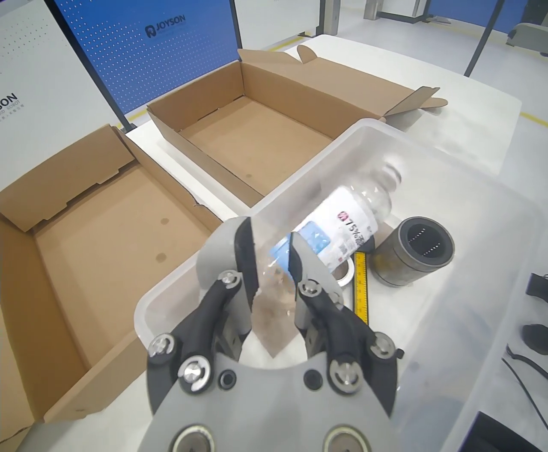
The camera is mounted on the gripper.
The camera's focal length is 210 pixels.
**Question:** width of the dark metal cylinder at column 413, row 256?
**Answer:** 5.1cm

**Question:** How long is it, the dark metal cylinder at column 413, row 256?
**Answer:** 8.2cm

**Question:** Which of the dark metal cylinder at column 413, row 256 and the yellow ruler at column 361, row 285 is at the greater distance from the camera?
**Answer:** the yellow ruler

